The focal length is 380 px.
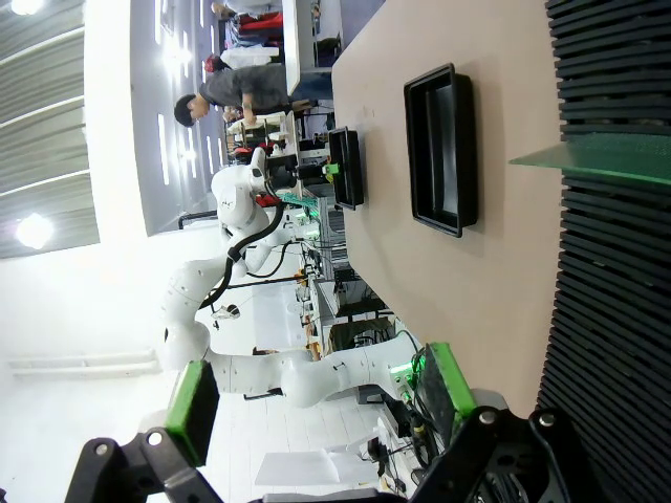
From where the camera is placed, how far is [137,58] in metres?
3.557

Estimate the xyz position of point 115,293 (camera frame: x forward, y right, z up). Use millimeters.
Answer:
(3901, -2581, -395)

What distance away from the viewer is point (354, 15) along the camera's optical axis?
3.162 meters

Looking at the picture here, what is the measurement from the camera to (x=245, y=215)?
0.982 m

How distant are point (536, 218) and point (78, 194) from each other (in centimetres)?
447.9

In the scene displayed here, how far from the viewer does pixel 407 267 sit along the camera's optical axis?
660mm

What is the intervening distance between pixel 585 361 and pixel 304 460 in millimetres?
1241

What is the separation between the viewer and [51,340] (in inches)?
149.30

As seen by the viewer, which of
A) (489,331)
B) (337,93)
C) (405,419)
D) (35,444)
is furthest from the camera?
(35,444)

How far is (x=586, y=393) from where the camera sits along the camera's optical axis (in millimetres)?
231

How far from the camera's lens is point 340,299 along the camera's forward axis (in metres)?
3.317

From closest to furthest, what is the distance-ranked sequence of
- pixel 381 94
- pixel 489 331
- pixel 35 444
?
pixel 489 331, pixel 381 94, pixel 35 444

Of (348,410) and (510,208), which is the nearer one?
(510,208)

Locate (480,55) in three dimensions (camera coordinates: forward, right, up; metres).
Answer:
(0.337, 0.149, 0.213)

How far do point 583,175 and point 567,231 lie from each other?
47mm

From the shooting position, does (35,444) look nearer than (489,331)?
No

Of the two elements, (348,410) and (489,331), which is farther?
(348,410)

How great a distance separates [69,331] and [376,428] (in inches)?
168.28

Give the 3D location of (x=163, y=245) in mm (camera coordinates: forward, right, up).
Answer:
(3944, -1950, 160)

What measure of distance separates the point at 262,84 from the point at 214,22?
256.12 inches

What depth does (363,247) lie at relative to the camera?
3.121 ft

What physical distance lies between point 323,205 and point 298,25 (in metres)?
1.210

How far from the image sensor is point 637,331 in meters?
0.184
